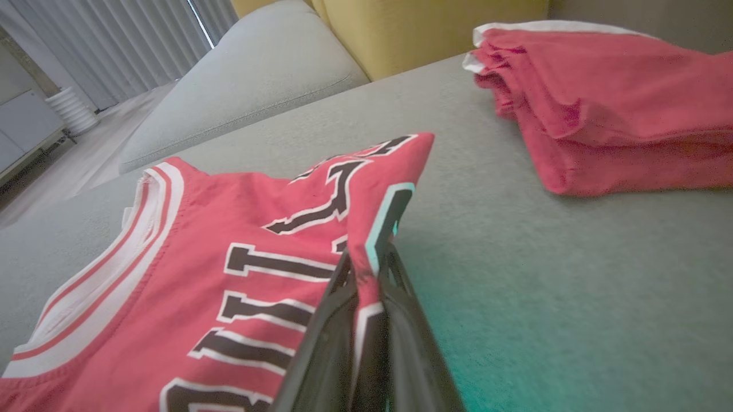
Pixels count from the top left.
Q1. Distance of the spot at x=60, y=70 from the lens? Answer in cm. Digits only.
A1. 268.2

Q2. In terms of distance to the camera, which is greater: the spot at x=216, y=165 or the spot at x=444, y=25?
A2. spot at x=444, y=25

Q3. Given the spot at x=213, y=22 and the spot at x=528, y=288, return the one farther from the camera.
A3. spot at x=213, y=22

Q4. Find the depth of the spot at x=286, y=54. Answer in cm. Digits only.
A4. 66.8

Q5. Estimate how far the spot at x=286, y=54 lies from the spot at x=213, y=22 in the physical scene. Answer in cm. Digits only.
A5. 315.1

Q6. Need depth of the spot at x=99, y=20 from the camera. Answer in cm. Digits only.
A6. 261.1

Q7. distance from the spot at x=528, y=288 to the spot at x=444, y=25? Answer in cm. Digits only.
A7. 47.1

